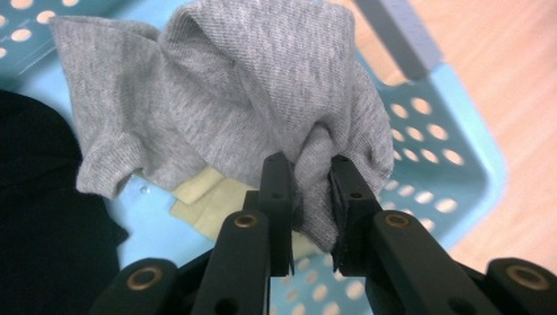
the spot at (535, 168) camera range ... 0.230 metres.
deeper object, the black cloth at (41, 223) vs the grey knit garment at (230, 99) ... The black cloth.
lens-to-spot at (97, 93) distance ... 0.135 metres.
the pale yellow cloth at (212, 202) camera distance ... 0.181 metres.
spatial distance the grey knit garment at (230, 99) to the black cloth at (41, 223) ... 0.134 metres.
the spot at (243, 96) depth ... 0.109 metres.
